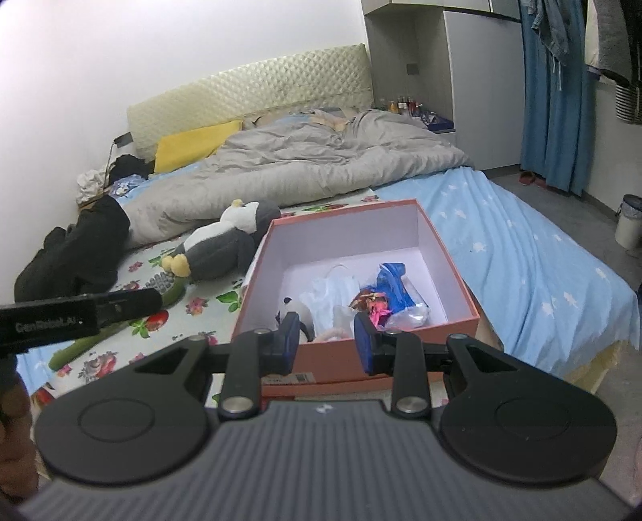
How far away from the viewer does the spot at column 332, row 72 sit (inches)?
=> Looks like 72.9 inches.
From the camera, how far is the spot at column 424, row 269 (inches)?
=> The camera is 22.7 inches from the spot at column 424, row 269.
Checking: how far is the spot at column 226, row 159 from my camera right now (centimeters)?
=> I'd estimate 122.9 centimeters.
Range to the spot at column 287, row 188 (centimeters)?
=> Roughly 87.8 centimeters from the viewpoint.
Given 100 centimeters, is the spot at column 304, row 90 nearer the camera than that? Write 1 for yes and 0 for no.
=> 0
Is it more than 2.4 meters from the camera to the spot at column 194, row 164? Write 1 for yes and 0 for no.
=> 0
